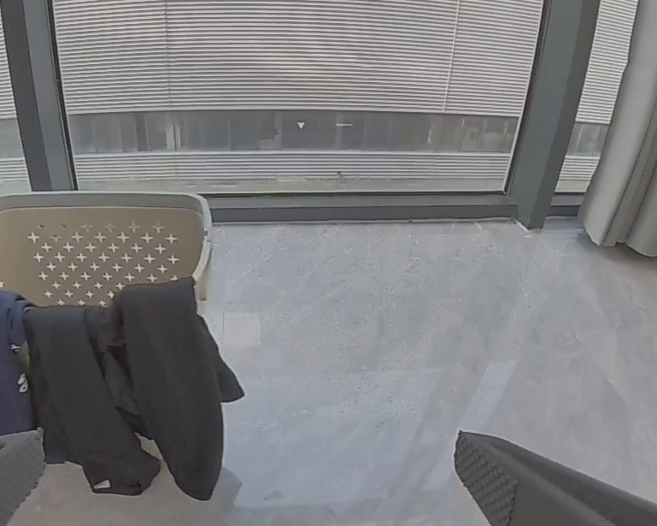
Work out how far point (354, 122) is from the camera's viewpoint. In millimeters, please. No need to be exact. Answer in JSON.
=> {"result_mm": 1290}
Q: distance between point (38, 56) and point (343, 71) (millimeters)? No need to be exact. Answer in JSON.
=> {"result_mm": 830}
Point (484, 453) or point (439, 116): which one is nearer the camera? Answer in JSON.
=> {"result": "point (484, 453)"}
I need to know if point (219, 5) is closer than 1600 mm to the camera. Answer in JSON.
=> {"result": true}
